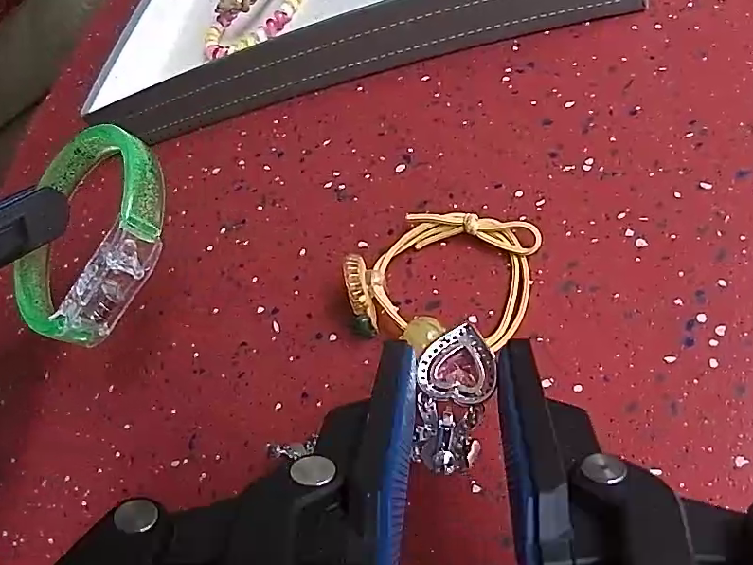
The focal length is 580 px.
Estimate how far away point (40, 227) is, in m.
0.170
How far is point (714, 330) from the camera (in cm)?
15.1
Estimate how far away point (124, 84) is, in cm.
30.7
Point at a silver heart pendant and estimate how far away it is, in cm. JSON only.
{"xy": [455, 368], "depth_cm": 12.5}
